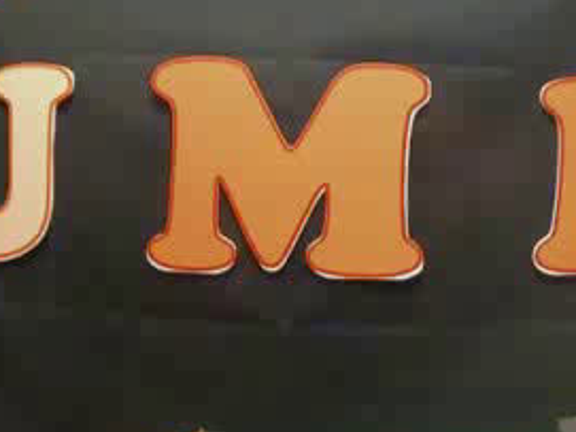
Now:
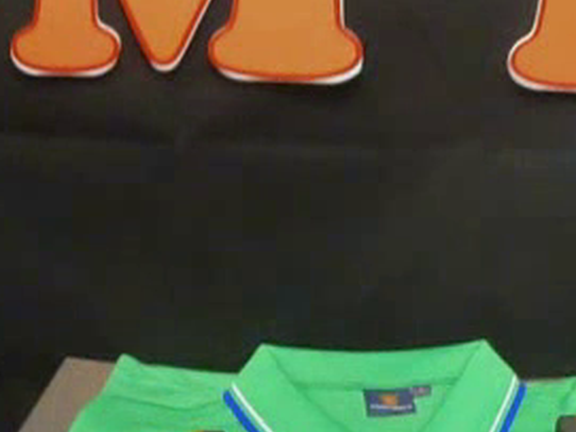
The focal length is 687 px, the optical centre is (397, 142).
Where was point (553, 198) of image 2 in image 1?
[575, 355]
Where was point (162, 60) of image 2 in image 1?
[270, 263]
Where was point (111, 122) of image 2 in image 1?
[228, 307]
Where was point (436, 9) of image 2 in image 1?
[478, 220]
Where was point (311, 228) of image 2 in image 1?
[388, 388]
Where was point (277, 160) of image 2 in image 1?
[361, 336]
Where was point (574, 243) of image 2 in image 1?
out of view
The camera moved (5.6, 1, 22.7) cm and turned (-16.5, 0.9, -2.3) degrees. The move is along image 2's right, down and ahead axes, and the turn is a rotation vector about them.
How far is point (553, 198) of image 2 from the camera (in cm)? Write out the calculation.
Match in image 1: (575, 355)
Lens distortion: too large to triangulate
Depth ≈ 76.5 cm
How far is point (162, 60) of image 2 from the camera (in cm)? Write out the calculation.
Match in image 1: (270, 263)
Lens distortion: too large to triangulate
Depth ≈ 65.4 cm
